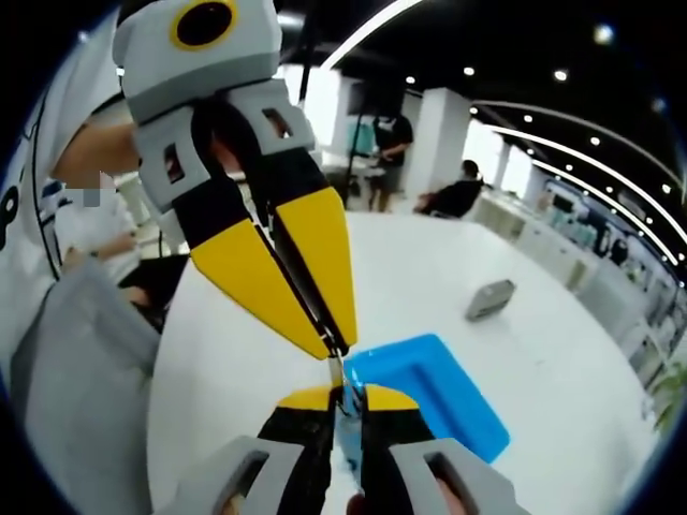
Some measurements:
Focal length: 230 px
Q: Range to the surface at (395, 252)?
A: 540 millimetres
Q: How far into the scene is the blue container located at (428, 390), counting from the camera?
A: 240 millimetres
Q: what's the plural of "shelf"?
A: shelves
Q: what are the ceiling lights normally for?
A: lighting up the room
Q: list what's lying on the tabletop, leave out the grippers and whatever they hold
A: blue tray, small grey box-shaped object
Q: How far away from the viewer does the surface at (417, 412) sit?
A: 73 millimetres
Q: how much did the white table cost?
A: Can't tell the table's price from a photo.
